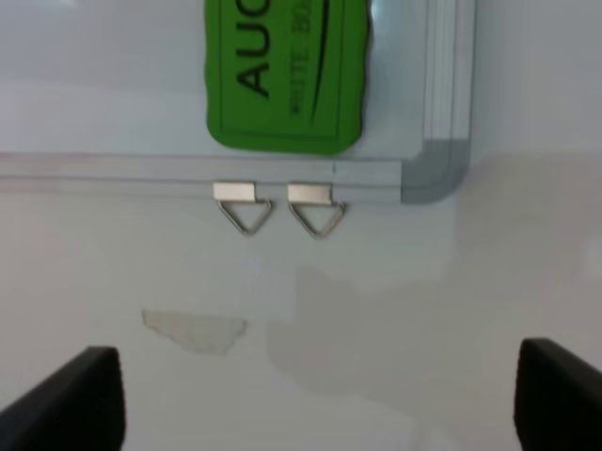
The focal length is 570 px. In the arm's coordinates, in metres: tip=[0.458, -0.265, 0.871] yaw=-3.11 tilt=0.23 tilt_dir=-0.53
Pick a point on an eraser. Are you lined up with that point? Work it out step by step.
Eraser: pixel (285, 65)
Going straight down, the gripper lands at: (359, 206)
Error right in the image ~ -0.031 m
Error up in the image ~ 0.061 m
Image right, in the arm's axes = (cos(yaw), sin(yaw)) = (cos(-3.11), sin(-3.11)) = (-1.000, -0.032)
Image up, in the arm's axes = (-sin(yaw), cos(yaw)) = (0.032, -1.000)
Move = error right * image right + error up * image up = -0.031 * (-1.000, -0.032) + 0.061 * (0.032, -1.000) = (0.033, -0.060) m
Target = tip + move = (0.458, -0.265) + (0.033, -0.060) = (0.491, -0.325) m
Length of the move = sqrt(0.033**2 + (-0.060)**2) = 0.068 m
Lined up (within 0.02 m)? 0.068 >= 0.02, so no
